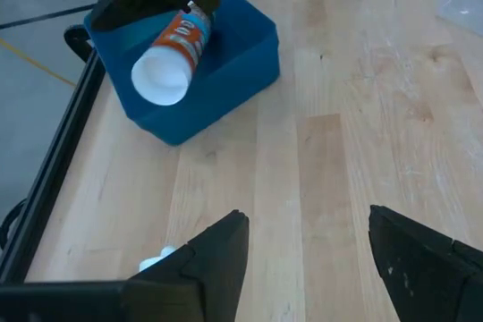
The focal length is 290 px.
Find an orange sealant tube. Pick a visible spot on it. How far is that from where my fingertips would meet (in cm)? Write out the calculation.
Where the fingertips would meet: pixel (306, 214), depth ~ 11.0 cm
Orange sealant tube: pixel (174, 49), depth ~ 27.1 cm
Forward = object depth - fingertip depth = 27.1 - 11.0 = 16.1 cm
Right of the fingertips ~ -10.9 cm
Down from the fingertips ~ -12.6 cm
Straight-line distance = sqrt(forward**2 + right**2 + down**2) = sqrt(16.1**2 + (-10.9)**2 + (-12.6)**2) = 23.2 cm
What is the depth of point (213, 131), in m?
0.346
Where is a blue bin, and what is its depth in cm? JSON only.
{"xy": [233, 76], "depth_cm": 31.2}
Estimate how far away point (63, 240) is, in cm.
31.9
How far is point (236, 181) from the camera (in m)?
0.308
